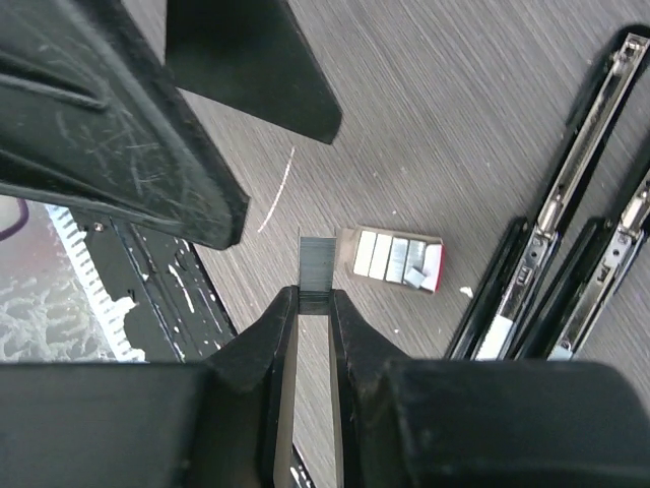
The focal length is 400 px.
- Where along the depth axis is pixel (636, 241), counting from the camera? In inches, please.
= 9.9
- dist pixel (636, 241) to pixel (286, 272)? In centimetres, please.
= 24.9
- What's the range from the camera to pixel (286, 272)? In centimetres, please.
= 34.5
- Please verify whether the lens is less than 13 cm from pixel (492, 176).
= no
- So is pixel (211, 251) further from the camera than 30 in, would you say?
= no
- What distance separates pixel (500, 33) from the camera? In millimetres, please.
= 294
